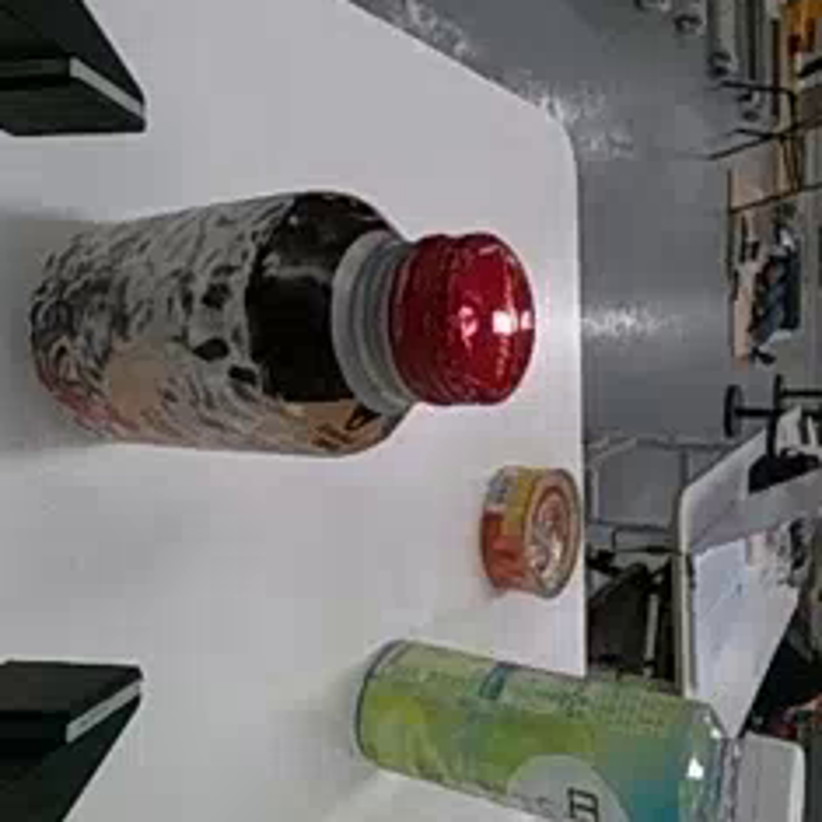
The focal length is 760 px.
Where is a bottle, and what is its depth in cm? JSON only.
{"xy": [250, 323], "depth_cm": 15.9}
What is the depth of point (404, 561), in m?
0.36
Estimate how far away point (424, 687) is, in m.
0.32
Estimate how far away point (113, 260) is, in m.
0.19
